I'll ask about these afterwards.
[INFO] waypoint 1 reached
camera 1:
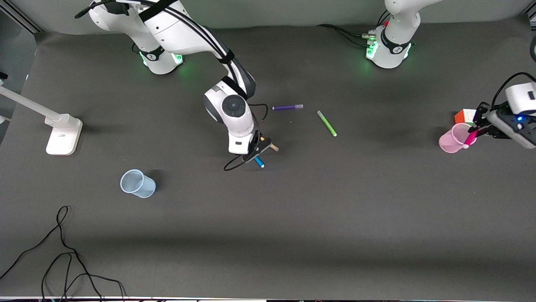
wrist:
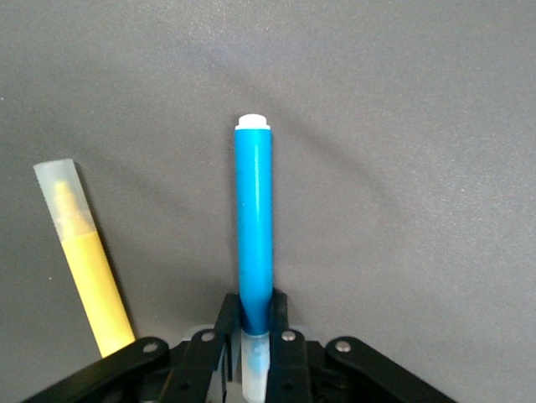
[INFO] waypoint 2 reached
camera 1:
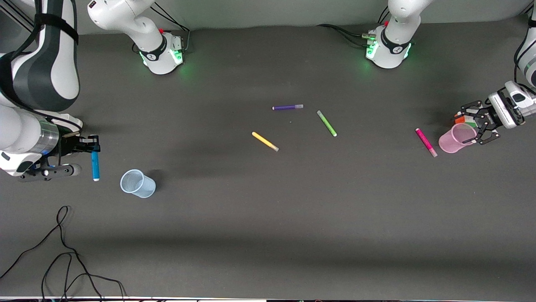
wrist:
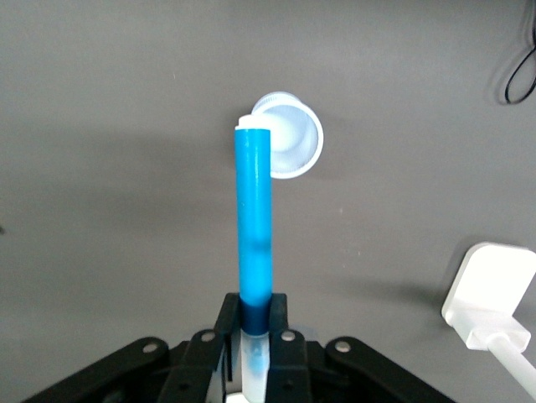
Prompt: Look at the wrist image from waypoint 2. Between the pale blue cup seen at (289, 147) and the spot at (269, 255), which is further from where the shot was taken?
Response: The pale blue cup seen at (289, 147).

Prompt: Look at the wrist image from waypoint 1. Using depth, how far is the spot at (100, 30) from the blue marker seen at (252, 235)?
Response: 4.4 inches.

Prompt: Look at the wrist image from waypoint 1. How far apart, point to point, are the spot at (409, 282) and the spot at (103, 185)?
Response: 6.0 inches.

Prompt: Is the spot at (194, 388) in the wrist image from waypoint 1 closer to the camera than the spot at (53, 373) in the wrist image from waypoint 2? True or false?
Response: True.

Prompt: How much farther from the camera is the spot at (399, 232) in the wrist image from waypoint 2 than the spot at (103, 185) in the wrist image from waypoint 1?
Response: 14.8 inches.

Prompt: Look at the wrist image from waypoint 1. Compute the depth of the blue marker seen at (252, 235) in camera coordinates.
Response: 5.5 inches.

